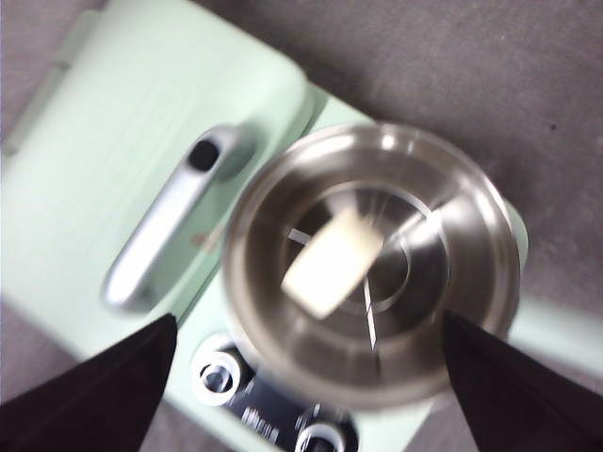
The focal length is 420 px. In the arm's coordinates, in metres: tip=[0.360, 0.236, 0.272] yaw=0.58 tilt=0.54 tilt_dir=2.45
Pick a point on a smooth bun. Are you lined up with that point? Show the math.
Smooth bun: at (332, 261)
Going straight down, the gripper lands at: (346, 305)
Offset right in the image ≈ -0.006 m
Offset up in the image ≈ 0.025 m
Image right, in the arm's axes = (cos(yaw), sin(yaw)) = (cos(0.58), sin(0.58)) = (0.836, 0.548)
Image up, in the arm's axes = (-sin(yaw), cos(yaw)) = (-0.548, 0.836)
Move = offset right · image right + offset up · image up = -0.006 · (0.836, 0.548) + 0.025 · (-0.548, 0.836) = (-0.019, 0.018) m
Goal = tip + move = (0.360, 0.236) + (-0.019, 0.018) = (0.341, 0.254) m
Length of the move = √((-0.019)² + 0.018²) = 0.026 m
Lined up (within 0.02 m)? 0.026 ≥ 0.02, so no
